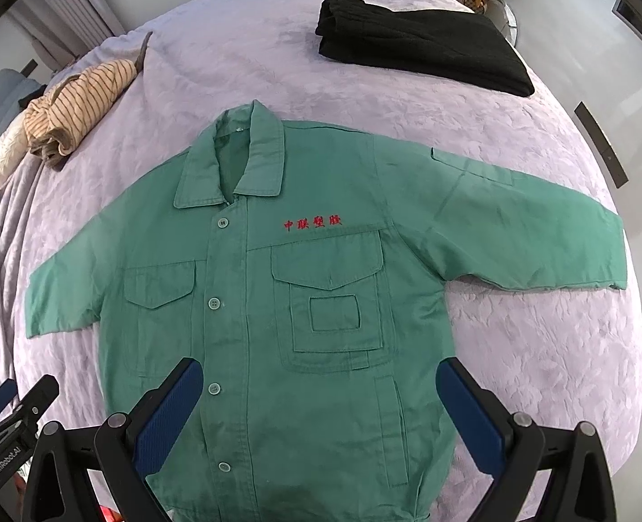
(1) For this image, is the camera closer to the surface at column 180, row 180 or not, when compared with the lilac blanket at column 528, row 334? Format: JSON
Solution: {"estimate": false}
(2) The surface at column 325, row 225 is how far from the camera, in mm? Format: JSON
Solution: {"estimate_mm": 315}
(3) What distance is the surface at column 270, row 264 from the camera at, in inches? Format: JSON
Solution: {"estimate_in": 12.2}
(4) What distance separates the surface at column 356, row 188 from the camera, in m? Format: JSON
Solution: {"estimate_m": 0.324}
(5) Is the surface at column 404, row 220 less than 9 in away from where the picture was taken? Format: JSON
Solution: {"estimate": false}
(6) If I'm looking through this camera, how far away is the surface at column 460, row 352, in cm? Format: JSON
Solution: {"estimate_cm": 27.1}
